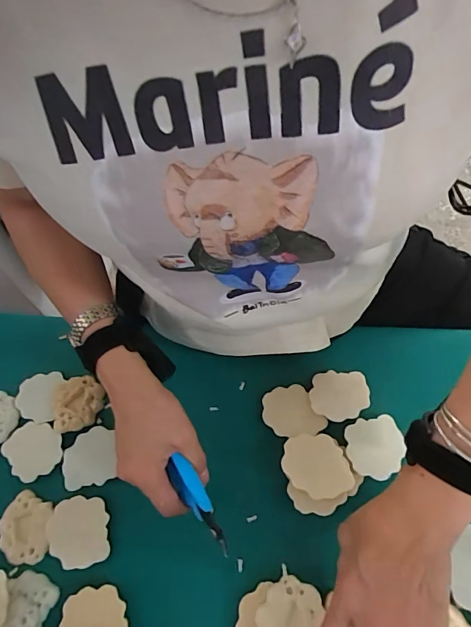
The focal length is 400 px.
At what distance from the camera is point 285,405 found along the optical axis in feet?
1.438

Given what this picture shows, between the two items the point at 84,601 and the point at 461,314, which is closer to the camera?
the point at 84,601

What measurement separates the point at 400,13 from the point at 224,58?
0.220 ft

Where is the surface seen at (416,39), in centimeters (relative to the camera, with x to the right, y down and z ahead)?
(6.7, -10.1, 14.9)

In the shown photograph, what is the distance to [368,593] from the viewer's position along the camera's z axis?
0.278 metres

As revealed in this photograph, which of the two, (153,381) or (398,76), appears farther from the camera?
(153,381)

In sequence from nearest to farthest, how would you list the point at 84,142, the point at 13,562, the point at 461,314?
the point at 84,142, the point at 13,562, the point at 461,314

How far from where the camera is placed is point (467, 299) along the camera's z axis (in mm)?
465

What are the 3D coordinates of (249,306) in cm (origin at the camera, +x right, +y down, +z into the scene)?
(1.1, -0.5, 30.8)

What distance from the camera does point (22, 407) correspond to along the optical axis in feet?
1.509

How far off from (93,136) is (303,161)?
0.098 metres

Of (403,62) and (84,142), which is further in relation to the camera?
(84,142)

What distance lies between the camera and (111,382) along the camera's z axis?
1.121ft

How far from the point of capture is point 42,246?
14.05 inches

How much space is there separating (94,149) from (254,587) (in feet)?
1.225

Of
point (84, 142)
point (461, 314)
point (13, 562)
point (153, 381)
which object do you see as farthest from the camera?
point (461, 314)

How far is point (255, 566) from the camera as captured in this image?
1.220 feet

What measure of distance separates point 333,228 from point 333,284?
0.333ft

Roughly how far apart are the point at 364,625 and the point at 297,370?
0.236 meters

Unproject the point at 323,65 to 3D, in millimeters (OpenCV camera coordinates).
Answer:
(34, -97, 158)

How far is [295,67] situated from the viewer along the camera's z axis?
0.161 meters

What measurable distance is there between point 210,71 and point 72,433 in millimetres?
394

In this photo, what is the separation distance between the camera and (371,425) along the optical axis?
0.414 meters
